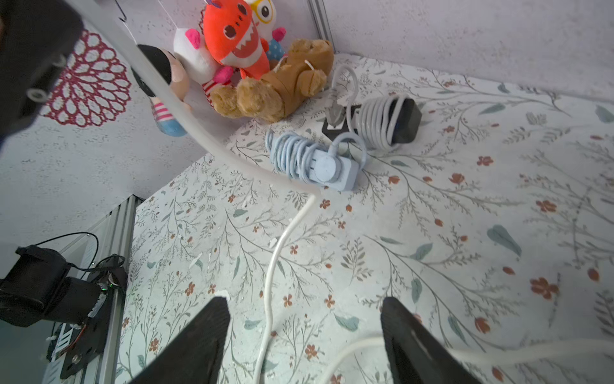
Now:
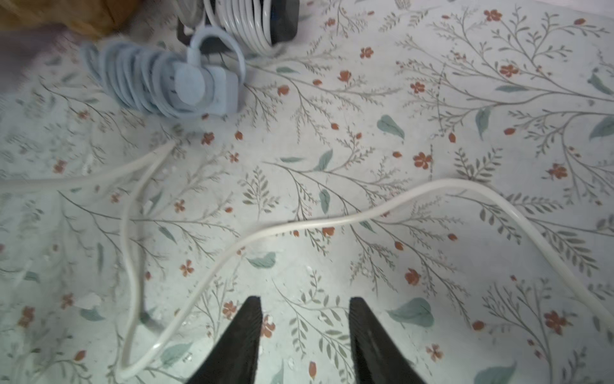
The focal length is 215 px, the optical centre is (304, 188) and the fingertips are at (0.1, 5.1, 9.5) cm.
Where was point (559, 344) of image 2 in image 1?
out of view
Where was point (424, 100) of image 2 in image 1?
[554, 222]
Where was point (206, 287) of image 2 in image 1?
[298, 323]
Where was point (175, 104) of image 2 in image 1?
[310, 176]
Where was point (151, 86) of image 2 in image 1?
[300, 162]
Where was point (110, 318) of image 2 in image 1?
[232, 314]
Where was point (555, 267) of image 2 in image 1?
out of view
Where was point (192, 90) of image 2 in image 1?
[326, 171]
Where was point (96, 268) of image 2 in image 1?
[232, 273]
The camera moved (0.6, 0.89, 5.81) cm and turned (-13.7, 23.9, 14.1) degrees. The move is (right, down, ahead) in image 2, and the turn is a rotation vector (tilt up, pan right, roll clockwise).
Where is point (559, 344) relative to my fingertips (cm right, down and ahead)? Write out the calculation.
In image 1: out of view, so can't triangulate
Depth ≈ 15.2 cm
Right of the camera ≈ 18.1 cm
Down from the camera ≈ 10.3 cm
From the fingertips = (right, down, depth) - fingertips = (18.1, 10.3, 15.2) - (0.1, 5.1, 9.5) = (18.0, 5.2, 5.7) cm
Between the fingers? no
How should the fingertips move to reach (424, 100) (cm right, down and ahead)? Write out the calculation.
In image 1: (554, 222)
Lens distortion: small, but non-square pixels can throw off triangulation
Depth ≈ 22.8 cm
Right of the camera ≈ 12.8 cm
Down from the camera ≈ -8.6 cm
From the fingertips = (right, down, depth) - fingertips = (12.8, -8.6, 22.8) - (0.1, 5.1, 9.5) = (12.7, -13.7, 13.3) cm
Between the fingers? no
